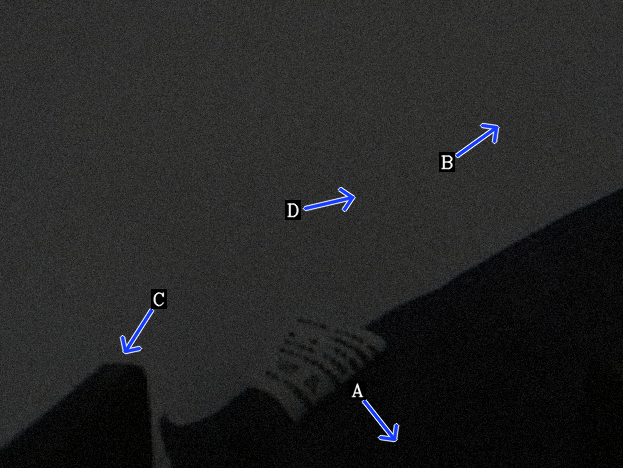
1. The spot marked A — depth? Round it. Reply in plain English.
Around 0.20 m.
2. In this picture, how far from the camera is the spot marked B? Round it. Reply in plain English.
I'd estimate 0.25 m.
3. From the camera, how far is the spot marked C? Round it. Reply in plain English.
Somewhere near 0.23 m.
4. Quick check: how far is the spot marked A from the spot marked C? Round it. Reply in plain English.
Best guess: 0.07 m.
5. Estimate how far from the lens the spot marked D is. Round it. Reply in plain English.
Around 0.25 m.
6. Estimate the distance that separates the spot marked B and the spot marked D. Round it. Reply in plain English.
It's about 0.05 m.
